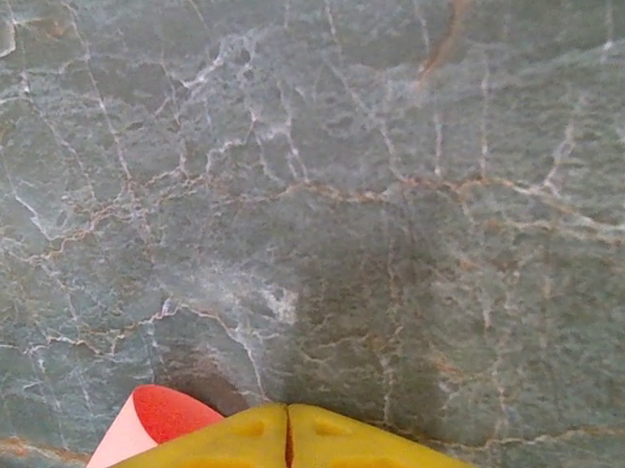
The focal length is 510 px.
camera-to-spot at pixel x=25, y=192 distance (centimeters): 10.3
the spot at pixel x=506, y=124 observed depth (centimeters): 6.6
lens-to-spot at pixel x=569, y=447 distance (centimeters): 7.4
